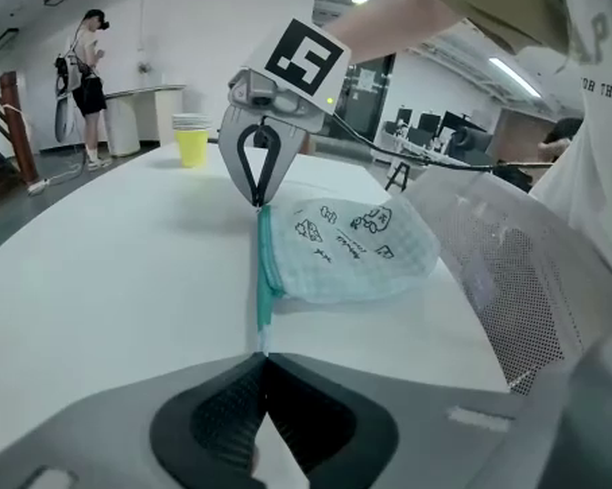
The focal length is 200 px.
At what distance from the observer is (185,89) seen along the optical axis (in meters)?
1.768

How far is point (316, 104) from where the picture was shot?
17.9 cm

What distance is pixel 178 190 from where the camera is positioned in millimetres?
270

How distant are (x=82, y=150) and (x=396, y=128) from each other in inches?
214.89

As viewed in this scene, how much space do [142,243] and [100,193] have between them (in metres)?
0.184

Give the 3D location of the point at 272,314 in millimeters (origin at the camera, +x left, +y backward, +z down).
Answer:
(23, -145, 53)

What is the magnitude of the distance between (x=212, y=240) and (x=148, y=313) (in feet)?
0.329

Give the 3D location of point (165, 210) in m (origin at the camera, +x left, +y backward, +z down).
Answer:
(0.180, -0.221, -0.047)

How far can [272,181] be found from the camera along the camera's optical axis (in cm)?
23.5

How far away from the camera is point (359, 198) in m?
0.391

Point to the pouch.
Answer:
(359,252)

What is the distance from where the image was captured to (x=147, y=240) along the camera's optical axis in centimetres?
17.2

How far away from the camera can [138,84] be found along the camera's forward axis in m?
1.569

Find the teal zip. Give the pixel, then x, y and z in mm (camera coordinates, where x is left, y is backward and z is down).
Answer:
[264,272], at (33, -163, 23)

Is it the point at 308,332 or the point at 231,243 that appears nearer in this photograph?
the point at 308,332

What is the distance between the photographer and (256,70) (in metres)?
0.148

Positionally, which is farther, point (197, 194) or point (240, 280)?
point (197, 194)

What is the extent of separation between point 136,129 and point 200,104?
855 millimetres

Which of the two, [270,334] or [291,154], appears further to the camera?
[291,154]
